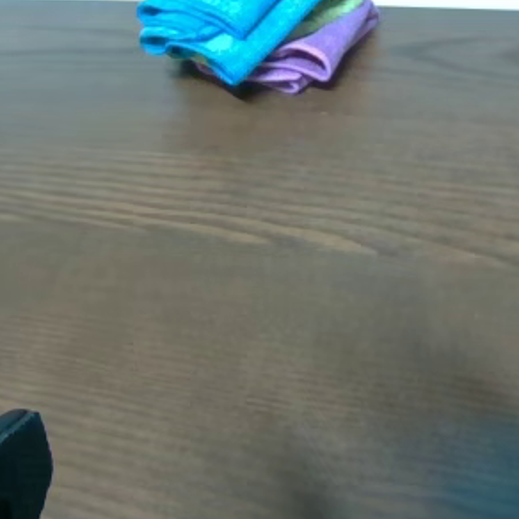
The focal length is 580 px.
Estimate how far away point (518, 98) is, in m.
0.439
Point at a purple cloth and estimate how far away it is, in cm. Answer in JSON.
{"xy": [301, 61], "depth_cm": 44.2}
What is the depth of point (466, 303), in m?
0.297
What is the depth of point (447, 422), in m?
0.250
